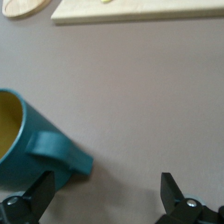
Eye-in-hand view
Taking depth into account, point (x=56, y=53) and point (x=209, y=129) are 27.8cm apart.
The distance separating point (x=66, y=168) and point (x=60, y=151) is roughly 5.7cm.
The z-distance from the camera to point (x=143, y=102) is 22.7cm.
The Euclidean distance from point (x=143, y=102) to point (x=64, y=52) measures 18.4cm.
